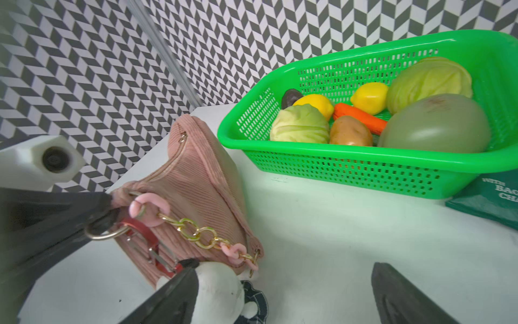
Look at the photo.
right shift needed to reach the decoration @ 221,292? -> No
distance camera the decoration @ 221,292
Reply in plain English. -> Approximately 128 mm.
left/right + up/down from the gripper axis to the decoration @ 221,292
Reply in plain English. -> Move 37 mm to the left and 43 mm down.
